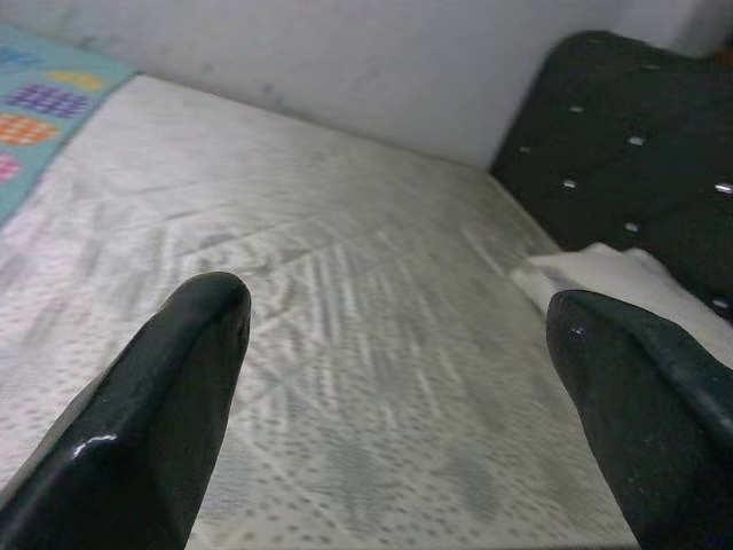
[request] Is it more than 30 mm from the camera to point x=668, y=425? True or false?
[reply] True.
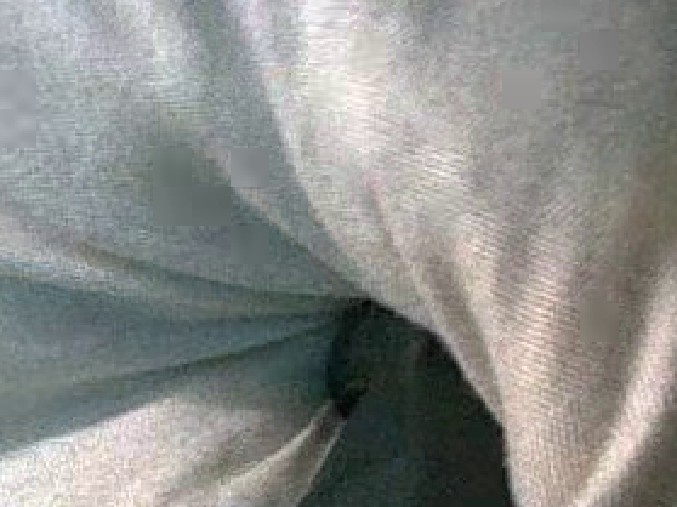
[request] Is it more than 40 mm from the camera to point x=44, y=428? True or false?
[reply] True.
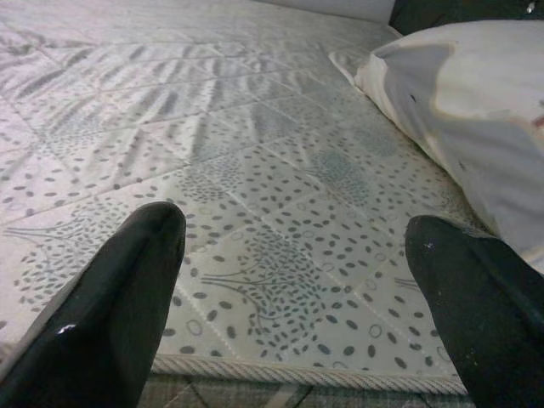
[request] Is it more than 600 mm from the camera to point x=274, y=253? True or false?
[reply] False.
